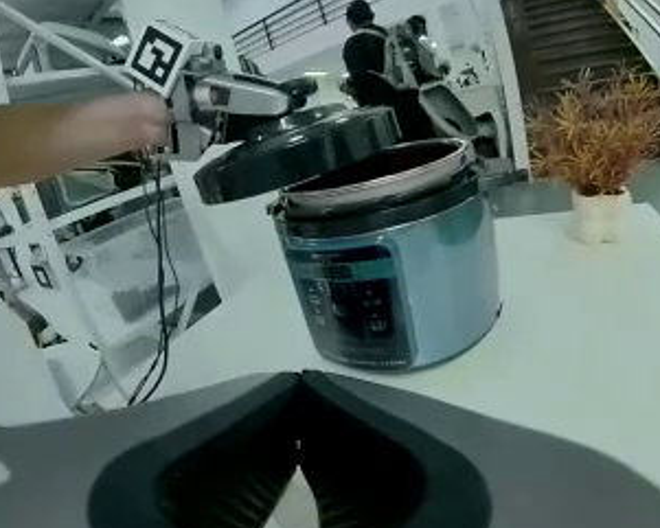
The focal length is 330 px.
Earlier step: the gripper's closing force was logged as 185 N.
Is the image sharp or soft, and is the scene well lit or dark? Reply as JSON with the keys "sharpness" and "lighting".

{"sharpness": "soft", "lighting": "well lit"}

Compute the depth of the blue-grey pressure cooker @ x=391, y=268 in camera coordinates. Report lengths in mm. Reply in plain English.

It's roughly 280 mm from the lens.

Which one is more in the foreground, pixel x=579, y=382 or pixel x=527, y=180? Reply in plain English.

That's pixel x=579, y=382.

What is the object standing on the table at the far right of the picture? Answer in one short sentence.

It is a reddish-brown plant in a white pot.

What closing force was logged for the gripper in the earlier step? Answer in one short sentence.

The logged closing force was 185 N.

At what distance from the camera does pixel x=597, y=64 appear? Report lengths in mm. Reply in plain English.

2308 mm.

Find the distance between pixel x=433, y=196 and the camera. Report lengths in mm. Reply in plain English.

It's 267 mm away.

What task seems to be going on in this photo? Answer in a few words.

Handling a cooker's lid

